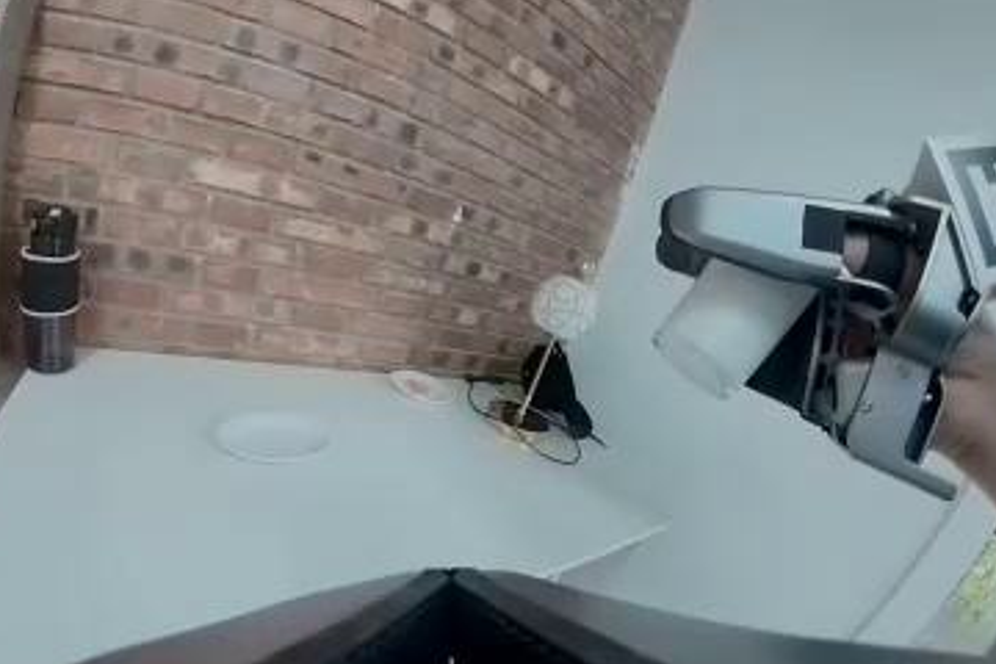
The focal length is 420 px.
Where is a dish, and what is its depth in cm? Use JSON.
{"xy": [278, 438], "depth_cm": 60.5}
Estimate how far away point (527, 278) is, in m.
1.084
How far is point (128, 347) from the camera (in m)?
0.671
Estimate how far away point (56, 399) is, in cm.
48.0
